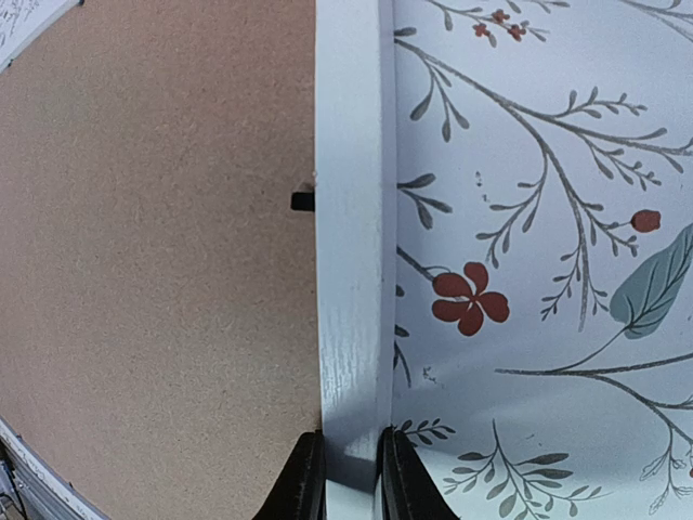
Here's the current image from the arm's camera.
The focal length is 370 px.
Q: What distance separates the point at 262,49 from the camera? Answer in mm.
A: Somewhere near 90 mm.
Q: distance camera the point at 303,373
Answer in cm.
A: About 10 cm.
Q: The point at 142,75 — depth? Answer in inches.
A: Estimated at 4 in.
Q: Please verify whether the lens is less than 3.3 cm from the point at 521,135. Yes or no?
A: no
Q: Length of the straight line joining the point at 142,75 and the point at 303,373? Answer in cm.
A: I'd say 11 cm.
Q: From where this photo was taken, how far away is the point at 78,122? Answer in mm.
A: It's about 117 mm away.
